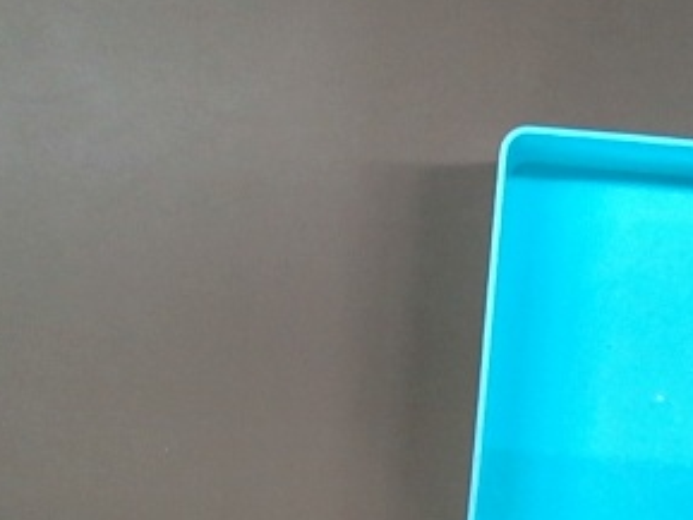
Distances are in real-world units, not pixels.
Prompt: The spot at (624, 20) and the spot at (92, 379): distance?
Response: 42.7 cm.

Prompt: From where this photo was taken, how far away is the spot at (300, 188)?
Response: 62.7 cm.

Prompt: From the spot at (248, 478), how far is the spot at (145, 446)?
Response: 7.4 cm.

